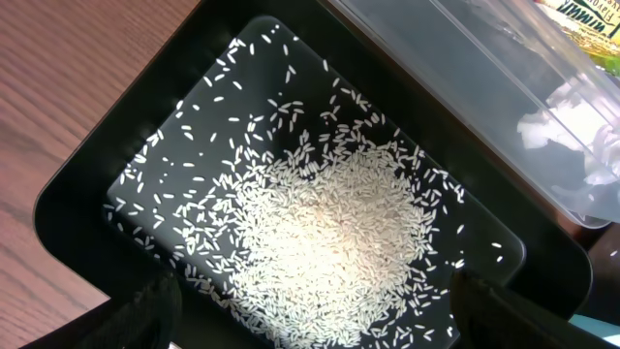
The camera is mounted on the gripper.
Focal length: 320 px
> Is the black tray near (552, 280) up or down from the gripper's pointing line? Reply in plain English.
You'd move down.
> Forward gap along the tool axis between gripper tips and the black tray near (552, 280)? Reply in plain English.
Something like 3.1 inches.
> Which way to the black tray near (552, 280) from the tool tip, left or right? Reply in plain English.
Going by the photo, right.
